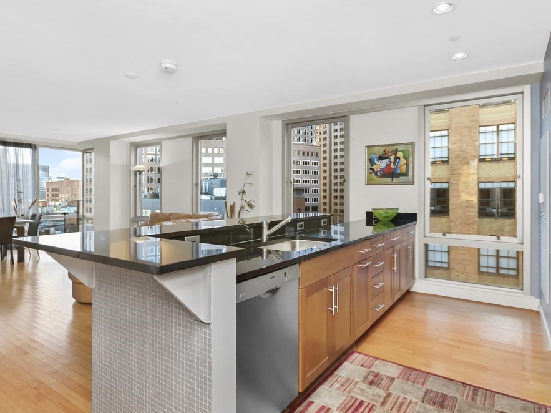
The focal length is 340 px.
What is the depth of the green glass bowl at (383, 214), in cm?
441.4
